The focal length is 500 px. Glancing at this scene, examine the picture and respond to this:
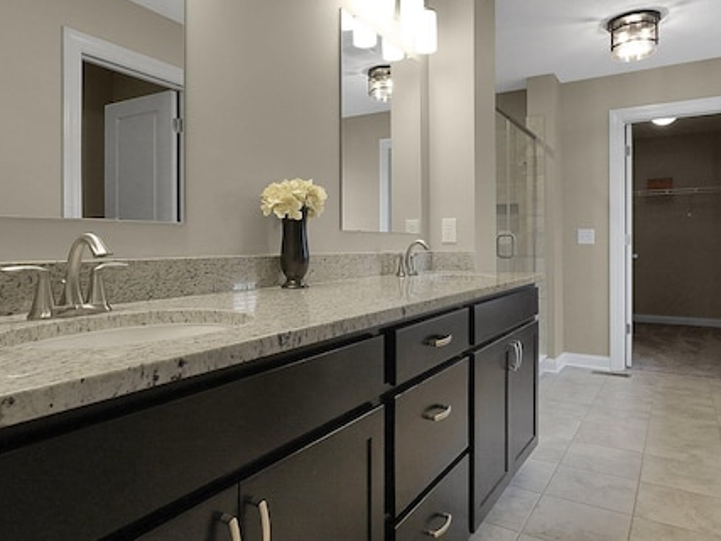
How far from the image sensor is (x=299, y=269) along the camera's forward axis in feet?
5.09

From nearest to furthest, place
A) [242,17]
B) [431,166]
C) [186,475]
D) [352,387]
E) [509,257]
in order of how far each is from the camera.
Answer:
[186,475] < [352,387] < [242,17] < [431,166] < [509,257]

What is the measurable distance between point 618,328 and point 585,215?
3.17 feet

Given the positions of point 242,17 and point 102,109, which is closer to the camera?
point 102,109

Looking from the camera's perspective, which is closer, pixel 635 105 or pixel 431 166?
pixel 431 166

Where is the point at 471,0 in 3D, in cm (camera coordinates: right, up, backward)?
(57, 137, -252)

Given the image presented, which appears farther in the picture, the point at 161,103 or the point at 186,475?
the point at 161,103

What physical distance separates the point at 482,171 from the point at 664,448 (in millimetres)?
1662

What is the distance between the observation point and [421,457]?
1.21 meters

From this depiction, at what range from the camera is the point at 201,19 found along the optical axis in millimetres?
1410

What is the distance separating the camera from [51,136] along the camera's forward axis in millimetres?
1053

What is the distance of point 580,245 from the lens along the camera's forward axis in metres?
4.17

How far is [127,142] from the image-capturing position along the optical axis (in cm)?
122

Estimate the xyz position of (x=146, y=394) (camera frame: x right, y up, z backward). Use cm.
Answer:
(-25, -14, -58)

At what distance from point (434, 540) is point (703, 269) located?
628cm

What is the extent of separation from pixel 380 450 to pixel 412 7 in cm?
201

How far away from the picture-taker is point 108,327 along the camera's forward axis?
0.99 metres

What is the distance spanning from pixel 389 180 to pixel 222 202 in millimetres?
1041

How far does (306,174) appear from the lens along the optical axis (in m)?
1.83

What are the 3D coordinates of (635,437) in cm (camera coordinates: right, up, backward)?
(146, -88, -260)

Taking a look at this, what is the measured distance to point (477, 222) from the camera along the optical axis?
2.58m

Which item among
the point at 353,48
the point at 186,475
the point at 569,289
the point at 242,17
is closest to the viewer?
the point at 186,475

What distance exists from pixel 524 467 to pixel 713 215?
5.36 metres
